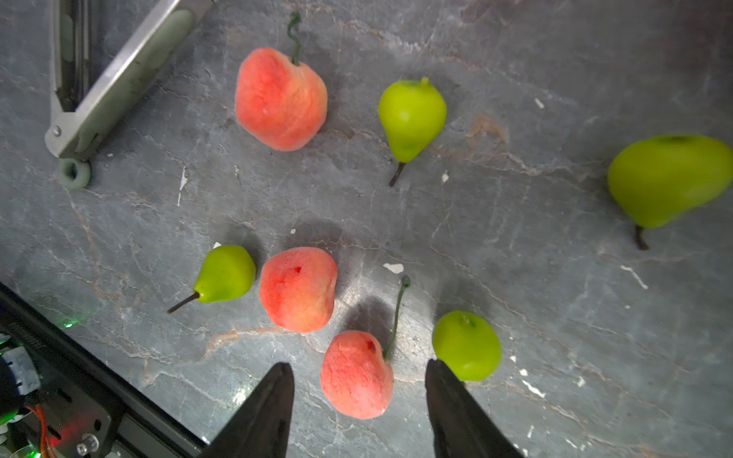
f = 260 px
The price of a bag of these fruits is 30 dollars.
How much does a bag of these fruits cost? A bag of these fruits costs 30 dollars.
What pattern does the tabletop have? It has a grey, stone-like pattern with thin, uneven veins.
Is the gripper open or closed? It is open.
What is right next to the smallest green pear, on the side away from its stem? A pinkish-orange peach is right next to it.
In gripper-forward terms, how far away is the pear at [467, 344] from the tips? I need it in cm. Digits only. 2.2
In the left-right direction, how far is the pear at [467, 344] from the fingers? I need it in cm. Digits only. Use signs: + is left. -5.2
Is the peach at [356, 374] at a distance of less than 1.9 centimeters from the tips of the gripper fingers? no
